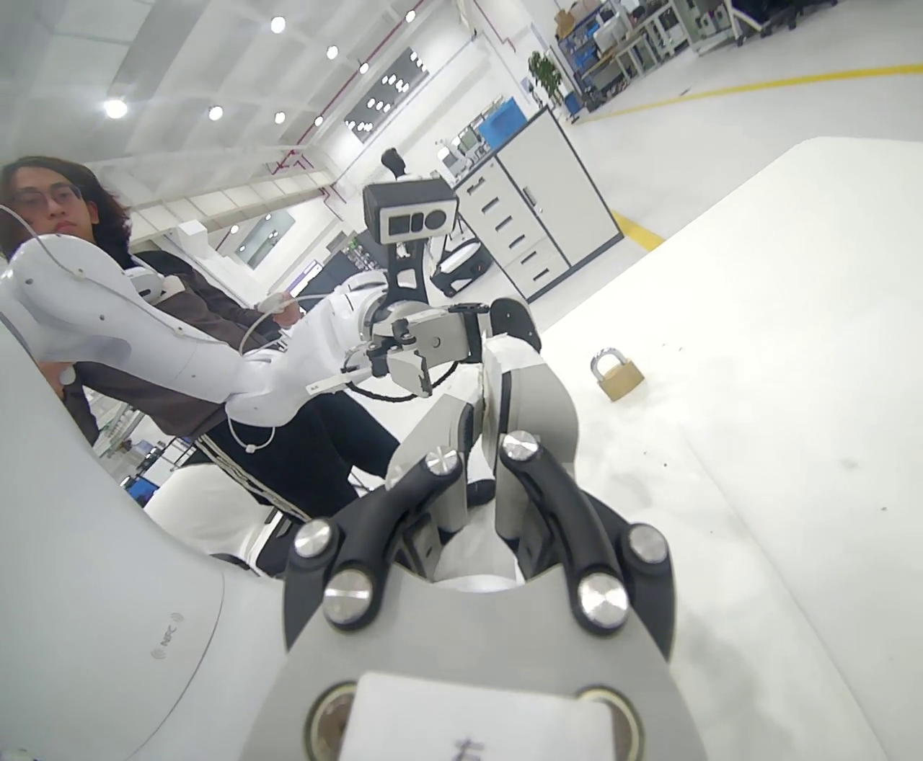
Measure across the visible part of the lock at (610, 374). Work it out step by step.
Real size ~ 4.1 cm
Opposite edges: (598, 384), (629, 360)
Size in the image = sqrt((629 - 598)**2 + (384 - 360)**2) = 39 px
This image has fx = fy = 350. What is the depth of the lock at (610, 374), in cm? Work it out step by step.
Distance from the camera = focal length * real size / size in the image = 350 * 4.1 / 39 = 36.8 cm
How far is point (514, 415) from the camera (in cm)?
9.7
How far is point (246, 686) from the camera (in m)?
0.30
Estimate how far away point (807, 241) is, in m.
0.34
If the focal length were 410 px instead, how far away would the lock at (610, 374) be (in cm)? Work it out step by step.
Distance from the camera = focal length * real size / size in the image = 410 * 4.1 / 39 = 43.1 cm
